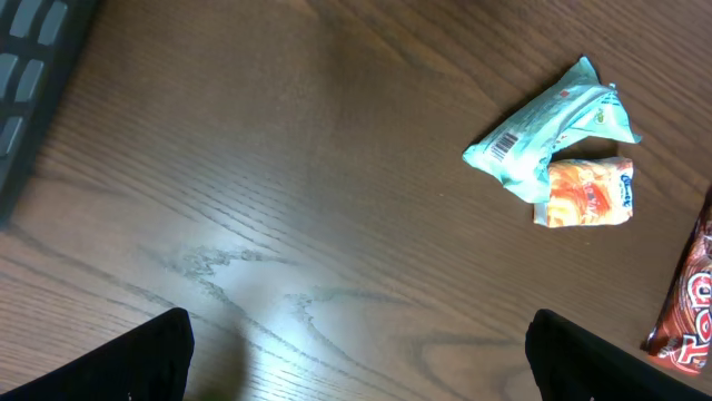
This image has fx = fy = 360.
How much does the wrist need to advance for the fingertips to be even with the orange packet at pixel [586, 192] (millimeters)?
Roughly 193 millimeters.
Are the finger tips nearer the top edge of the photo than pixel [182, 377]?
Yes.
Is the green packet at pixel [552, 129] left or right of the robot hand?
Right.
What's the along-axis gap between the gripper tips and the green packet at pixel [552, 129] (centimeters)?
Roughly 19.2 centimeters.
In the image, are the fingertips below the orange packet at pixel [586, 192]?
Yes.
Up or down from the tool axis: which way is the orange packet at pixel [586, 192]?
Down.
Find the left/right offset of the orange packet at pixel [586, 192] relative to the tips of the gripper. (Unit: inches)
Right by 7.3 inches.
